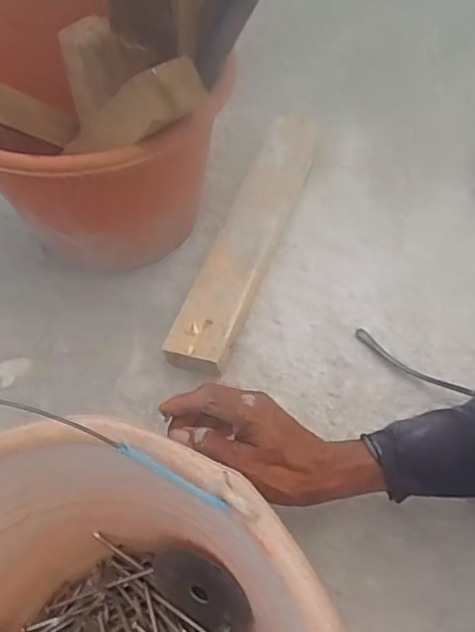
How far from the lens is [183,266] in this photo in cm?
66.0

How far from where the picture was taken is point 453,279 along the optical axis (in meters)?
0.635

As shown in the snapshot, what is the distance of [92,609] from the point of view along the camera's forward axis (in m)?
0.449

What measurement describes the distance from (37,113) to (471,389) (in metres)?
0.519

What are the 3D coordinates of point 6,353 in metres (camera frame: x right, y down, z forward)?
(-0.250, 0.041, 0.620)

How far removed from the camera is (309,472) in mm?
416

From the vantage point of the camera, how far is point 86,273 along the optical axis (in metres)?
0.649

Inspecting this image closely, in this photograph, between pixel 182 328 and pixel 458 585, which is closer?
pixel 458 585

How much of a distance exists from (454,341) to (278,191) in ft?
0.888

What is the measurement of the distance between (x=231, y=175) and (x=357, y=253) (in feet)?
0.586

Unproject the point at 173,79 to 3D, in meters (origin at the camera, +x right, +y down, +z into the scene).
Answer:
(-0.048, -0.181, 0.429)

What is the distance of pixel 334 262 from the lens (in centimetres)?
65.4

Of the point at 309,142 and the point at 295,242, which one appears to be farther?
the point at 309,142

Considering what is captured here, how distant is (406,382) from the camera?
22.03 inches

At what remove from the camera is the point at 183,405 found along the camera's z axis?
45.7cm

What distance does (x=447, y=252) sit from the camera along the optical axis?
659 millimetres

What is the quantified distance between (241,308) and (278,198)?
17.0 centimetres

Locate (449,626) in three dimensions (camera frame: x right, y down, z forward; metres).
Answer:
(0.176, 0.258, 0.458)

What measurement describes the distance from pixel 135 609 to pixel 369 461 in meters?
0.217

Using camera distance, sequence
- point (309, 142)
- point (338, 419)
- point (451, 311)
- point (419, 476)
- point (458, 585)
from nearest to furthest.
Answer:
point (419, 476) < point (458, 585) < point (338, 419) < point (451, 311) < point (309, 142)

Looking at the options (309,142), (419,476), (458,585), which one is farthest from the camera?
(309,142)

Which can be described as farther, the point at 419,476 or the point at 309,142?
the point at 309,142

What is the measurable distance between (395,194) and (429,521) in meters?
0.409
